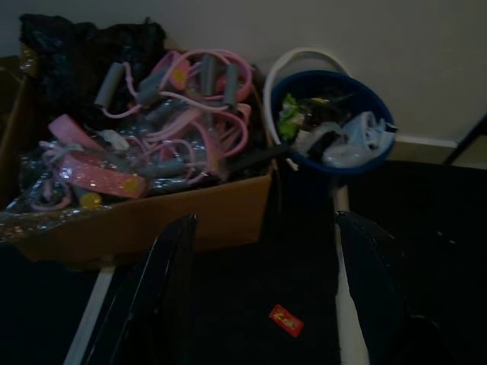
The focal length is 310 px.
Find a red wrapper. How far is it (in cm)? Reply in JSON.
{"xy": [286, 320], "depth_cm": 78.1}
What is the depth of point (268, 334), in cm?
76.2
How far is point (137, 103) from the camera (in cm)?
64.7
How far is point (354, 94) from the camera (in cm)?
81.1
